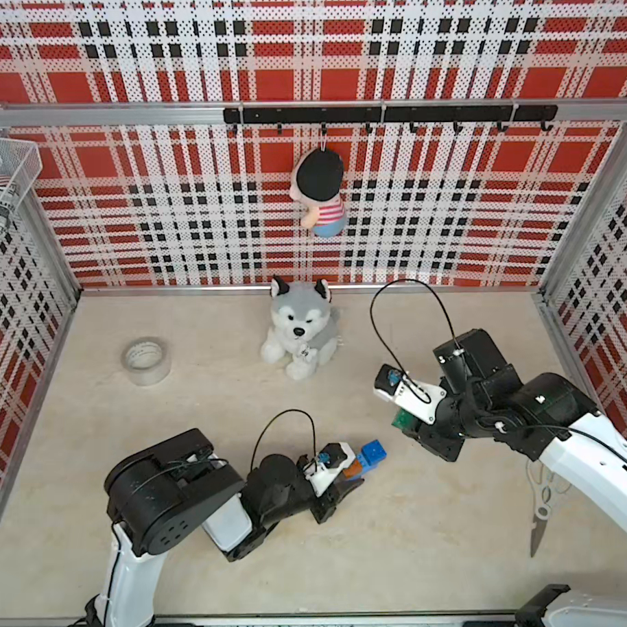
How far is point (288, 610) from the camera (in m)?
0.79
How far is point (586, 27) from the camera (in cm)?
82.5
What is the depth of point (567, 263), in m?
1.18
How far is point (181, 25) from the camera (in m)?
0.82
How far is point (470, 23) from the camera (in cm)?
82.2
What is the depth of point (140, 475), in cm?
53.1
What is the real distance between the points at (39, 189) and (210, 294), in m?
0.45
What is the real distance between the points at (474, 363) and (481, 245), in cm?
72.7
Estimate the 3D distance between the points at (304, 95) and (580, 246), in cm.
70.4
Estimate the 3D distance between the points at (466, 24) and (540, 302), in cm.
68.4
